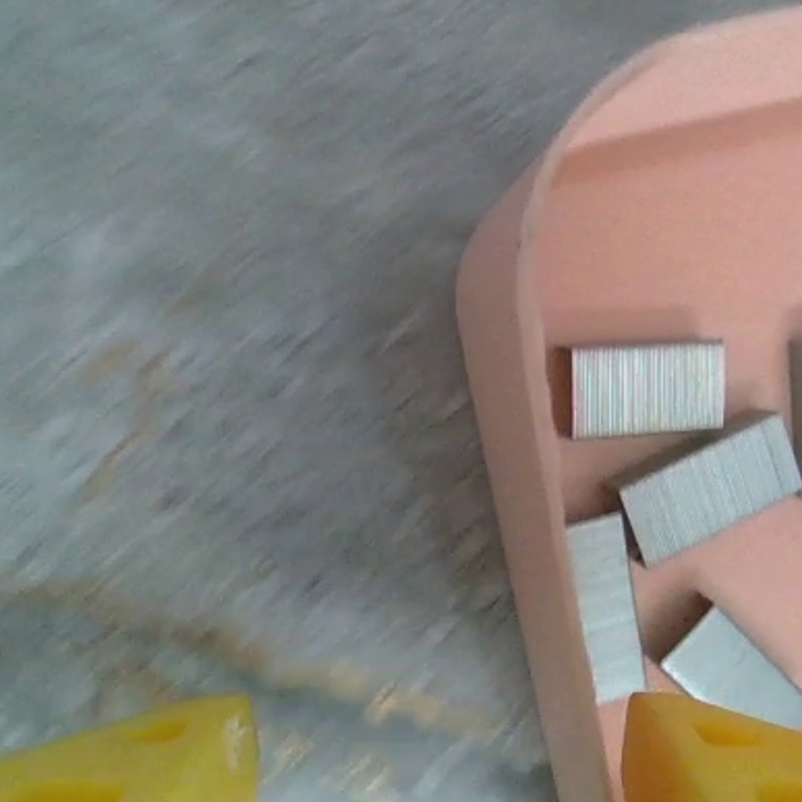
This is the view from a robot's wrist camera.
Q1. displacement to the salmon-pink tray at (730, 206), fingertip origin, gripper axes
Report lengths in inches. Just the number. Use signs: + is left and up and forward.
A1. -1.5, +2.0, +1.8

